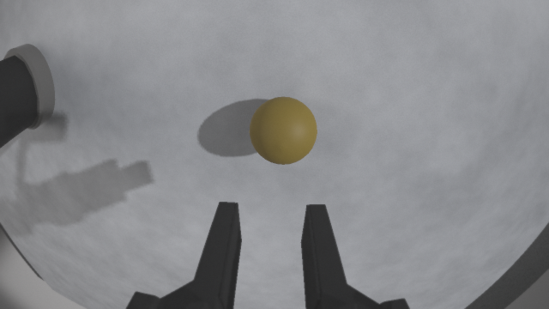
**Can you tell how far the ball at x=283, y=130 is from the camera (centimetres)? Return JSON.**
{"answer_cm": 13.8}

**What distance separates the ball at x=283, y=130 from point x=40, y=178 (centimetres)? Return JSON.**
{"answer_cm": 34.8}

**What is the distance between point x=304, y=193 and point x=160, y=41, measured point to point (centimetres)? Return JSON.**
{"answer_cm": 16.5}

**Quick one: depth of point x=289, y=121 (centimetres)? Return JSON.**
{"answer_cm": 13.8}

